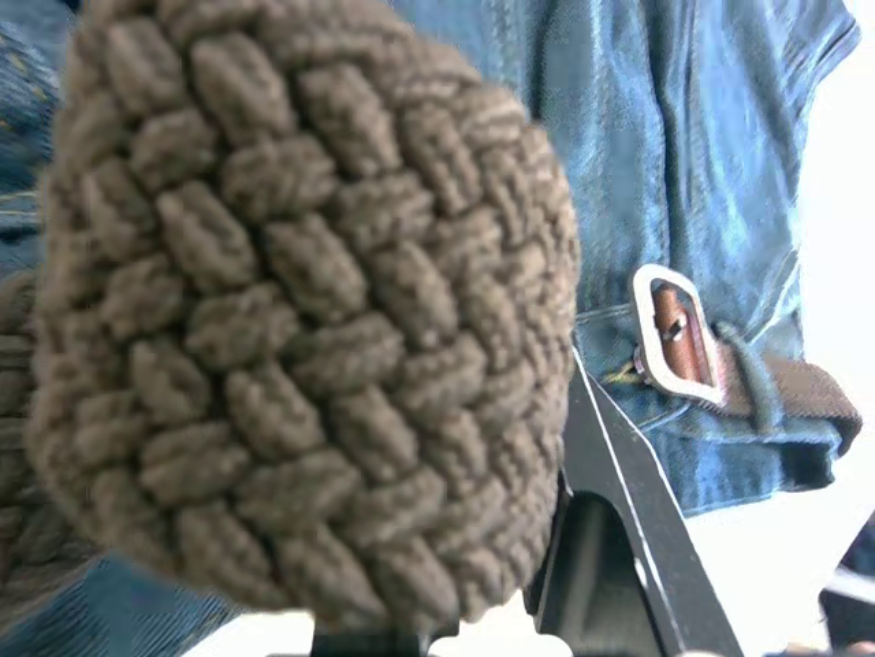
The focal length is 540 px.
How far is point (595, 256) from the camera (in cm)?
19.2
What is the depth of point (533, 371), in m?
0.056
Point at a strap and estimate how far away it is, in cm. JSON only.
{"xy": [810, 393], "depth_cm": 25.3}
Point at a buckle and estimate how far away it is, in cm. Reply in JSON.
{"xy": [651, 363], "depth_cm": 17.6}
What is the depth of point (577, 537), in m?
0.061
